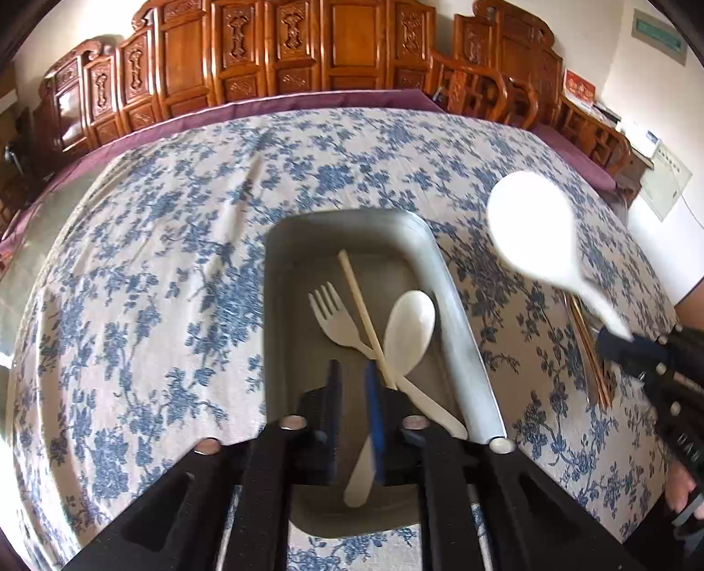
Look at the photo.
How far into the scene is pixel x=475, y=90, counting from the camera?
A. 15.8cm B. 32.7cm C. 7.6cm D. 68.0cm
D.
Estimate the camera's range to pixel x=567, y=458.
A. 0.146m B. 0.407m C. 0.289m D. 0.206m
A.
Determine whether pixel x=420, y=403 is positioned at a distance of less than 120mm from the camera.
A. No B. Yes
A.
